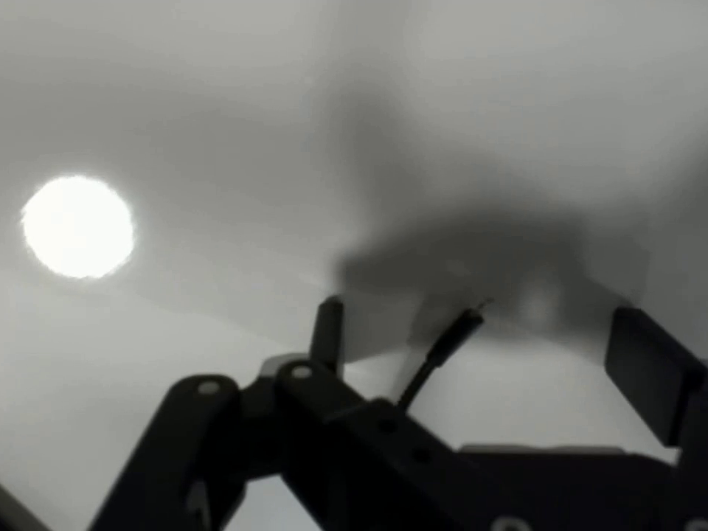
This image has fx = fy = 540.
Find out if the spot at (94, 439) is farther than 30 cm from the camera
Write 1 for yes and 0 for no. 0
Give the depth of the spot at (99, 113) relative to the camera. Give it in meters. 0.149 m
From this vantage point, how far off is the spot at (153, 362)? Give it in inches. 6.8 in
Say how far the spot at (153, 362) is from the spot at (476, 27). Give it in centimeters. 13.5 cm
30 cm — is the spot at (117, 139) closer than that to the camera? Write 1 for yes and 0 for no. 1
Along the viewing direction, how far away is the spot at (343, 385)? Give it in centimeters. 11.4 cm
